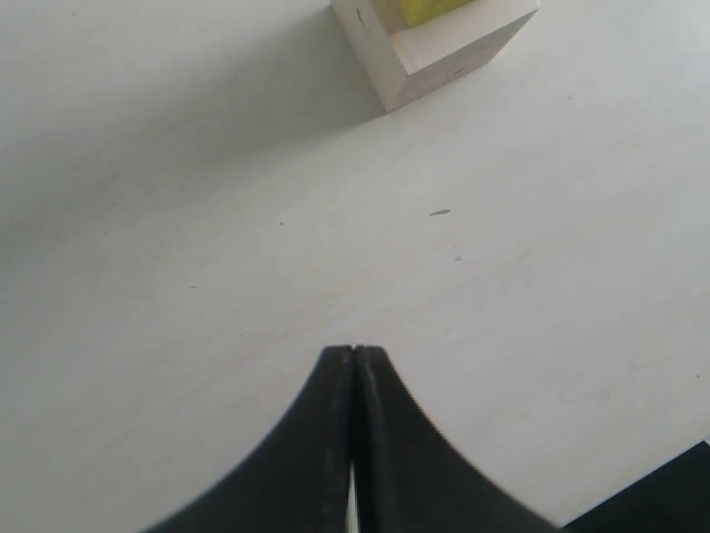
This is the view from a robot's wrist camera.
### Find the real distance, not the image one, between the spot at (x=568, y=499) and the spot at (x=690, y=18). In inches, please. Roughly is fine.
~13 in

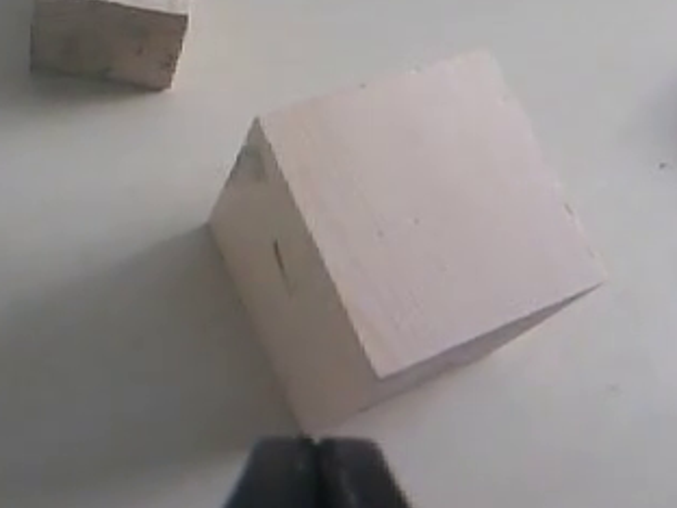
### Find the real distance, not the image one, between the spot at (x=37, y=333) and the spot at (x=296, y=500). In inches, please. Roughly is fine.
~10 in

